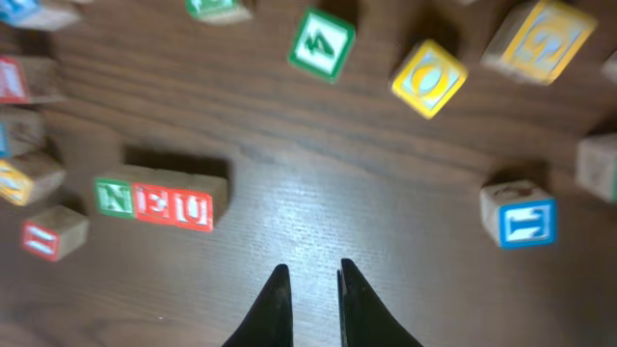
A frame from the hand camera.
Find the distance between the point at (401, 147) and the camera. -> About 8.4 inches
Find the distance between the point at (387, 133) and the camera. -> About 8.3 inches
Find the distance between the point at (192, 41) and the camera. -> About 8.3 inches
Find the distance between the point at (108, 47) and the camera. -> About 8.7 inches
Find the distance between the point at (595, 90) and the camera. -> About 7.2 inches
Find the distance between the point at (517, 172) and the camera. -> About 8.1 inches
